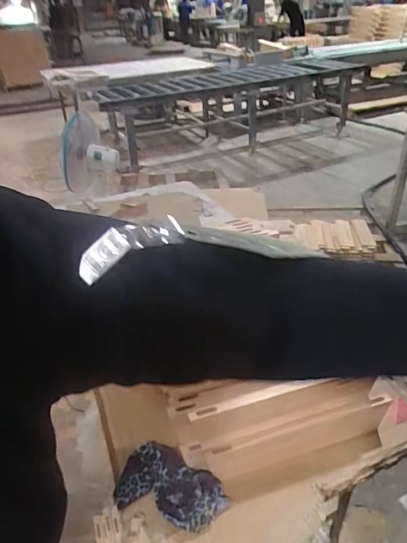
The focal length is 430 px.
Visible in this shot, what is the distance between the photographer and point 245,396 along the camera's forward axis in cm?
71.9

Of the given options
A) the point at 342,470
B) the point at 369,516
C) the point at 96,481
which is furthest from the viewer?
the point at 96,481

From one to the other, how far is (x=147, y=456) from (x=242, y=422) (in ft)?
0.61

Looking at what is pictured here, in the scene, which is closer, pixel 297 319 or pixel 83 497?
pixel 297 319

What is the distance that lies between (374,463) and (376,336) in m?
0.69

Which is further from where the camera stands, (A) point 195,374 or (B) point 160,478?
(B) point 160,478

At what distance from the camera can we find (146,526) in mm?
711

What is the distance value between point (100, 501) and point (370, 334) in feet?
5.12

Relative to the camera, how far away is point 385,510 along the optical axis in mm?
1379

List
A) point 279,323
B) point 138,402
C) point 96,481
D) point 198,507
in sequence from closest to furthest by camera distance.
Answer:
1. point 279,323
2. point 198,507
3. point 138,402
4. point 96,481

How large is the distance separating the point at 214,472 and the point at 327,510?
25.02 inches

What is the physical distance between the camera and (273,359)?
226 millimetres

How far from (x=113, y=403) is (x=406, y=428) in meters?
0.61

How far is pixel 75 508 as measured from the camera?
1.50m

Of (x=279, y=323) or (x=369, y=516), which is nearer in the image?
(x=279, y=323)

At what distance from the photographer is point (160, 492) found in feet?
2.42

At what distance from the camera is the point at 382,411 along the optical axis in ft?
2.70

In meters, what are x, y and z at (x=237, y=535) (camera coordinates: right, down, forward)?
(0.055, 0.423, 0.690)

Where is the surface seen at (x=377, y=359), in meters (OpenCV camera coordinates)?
(0.096, 0.049, 0.237)

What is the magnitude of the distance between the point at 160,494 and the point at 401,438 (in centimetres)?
47.4

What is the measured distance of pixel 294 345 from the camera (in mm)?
225

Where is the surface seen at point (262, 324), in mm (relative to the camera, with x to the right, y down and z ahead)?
(30, 27, 214)

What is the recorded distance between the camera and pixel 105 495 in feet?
5.00
